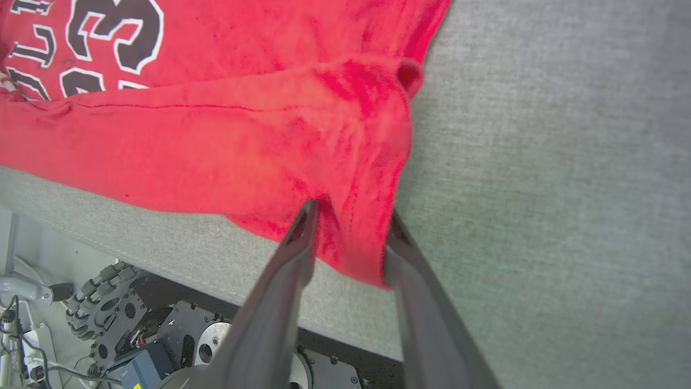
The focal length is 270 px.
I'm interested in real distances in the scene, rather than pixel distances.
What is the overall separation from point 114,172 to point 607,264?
0.240 metres

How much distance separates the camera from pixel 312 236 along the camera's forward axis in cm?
9.1

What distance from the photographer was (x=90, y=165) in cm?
15.7

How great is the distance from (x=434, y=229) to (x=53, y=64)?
0.823 feet

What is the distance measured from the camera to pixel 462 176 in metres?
0.098

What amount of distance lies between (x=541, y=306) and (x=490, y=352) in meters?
0.026

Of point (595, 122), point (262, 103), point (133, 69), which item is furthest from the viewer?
point (133, 69)

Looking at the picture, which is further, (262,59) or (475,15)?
(262,59)

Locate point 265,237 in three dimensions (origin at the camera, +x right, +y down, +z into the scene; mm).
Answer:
(-40, 23, 134)

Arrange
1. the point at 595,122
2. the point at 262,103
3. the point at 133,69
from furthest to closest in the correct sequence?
1. the point at 133,69
2. the point at 262,103
3. the point at 595,122

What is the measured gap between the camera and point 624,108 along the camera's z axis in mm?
82

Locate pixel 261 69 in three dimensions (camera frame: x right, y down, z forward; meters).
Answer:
(-0.038, -0.055, 0.119)

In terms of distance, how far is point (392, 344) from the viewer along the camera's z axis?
12.1 cm

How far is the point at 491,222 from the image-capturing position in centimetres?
9.6

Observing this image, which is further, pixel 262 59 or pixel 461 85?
pixel 262 59

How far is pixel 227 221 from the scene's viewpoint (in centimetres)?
14.0

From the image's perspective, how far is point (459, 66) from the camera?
0.096 m

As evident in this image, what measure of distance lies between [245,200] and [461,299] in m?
0.104

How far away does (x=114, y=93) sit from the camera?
0.479ft

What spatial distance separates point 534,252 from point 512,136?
42 mm

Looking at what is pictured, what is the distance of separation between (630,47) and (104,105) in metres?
0.243

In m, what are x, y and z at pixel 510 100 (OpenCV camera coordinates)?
(0.059, -0.032, 0.092)

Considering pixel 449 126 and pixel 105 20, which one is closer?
pixel 449 126
